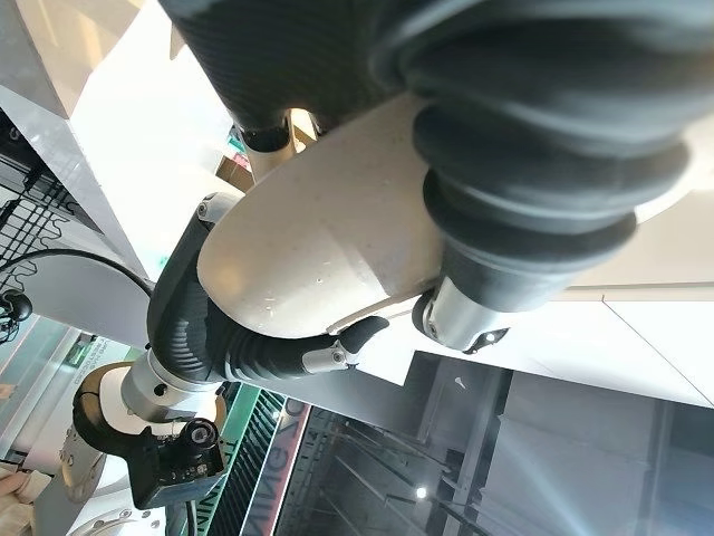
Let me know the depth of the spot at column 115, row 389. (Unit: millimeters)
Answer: 250
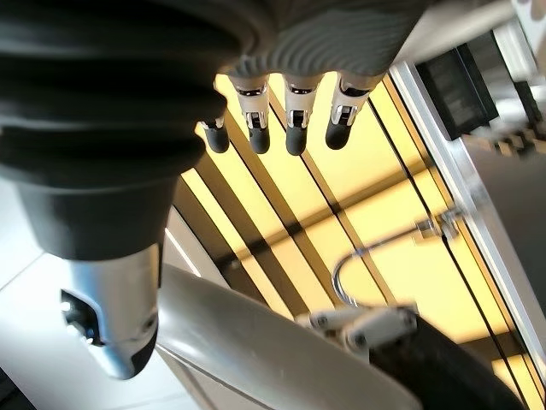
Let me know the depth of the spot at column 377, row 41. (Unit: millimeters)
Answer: 84
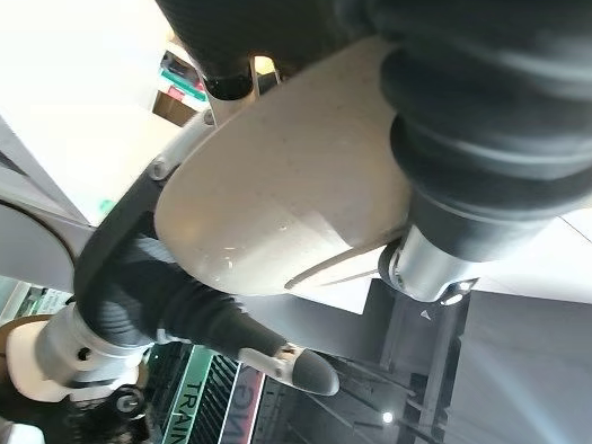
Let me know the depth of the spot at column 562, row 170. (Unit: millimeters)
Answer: 57
